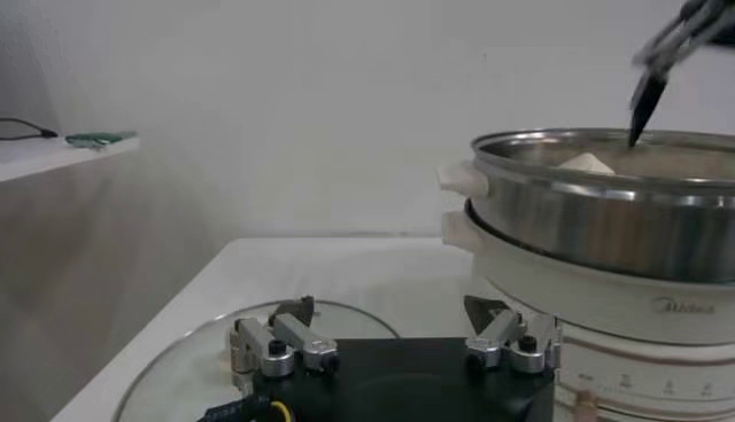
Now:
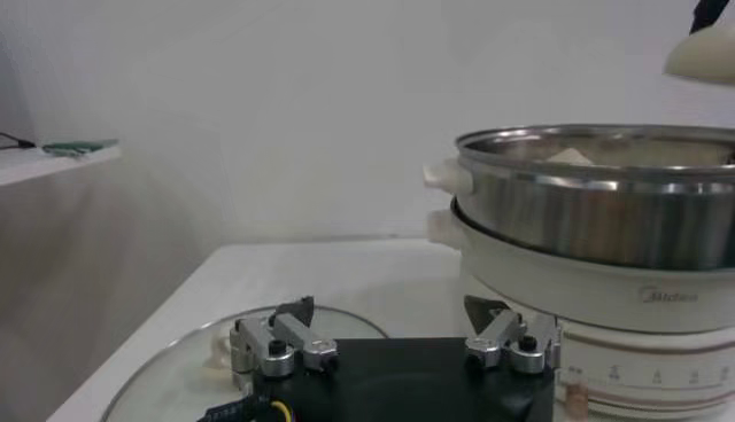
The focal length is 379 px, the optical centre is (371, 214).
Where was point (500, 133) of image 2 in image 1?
[517, 135]
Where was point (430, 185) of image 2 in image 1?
[444, 187]
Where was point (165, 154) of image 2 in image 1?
[182, 147]
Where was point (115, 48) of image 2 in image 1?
[135, 41]
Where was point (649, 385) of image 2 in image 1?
[660, 395]
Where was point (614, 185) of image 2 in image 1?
[632, 195]
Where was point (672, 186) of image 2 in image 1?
[691, 198]
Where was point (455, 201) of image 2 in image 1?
[469, 203]
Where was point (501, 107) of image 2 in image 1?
[517, 108]
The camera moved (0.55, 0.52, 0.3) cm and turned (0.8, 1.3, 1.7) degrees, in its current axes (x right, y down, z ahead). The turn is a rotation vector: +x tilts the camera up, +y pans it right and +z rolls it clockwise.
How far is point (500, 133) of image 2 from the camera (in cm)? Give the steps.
Match in image 1: (517, 135)
Lens distortion: small
With the camera's turn undone = (517, 135) rotated by (-0.8, -1.3, -1.7) degrees = (505, 137)
Parallax in x = 505 - 500 = 5 px, too small to triangulate
Depth by eye ≈ 47.8 cm
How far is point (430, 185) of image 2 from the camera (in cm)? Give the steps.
Match in image 1: (444, 187)
Lens distortion: small
With the camera's turn undone = (444, 187) rotated by (-0.8, -1.3, -1.7) degrees = (434, 190)
Parallax in y = 190 - 185 = 5 px, too small to triangulate
Depth by eye ≈ 37.0 cm
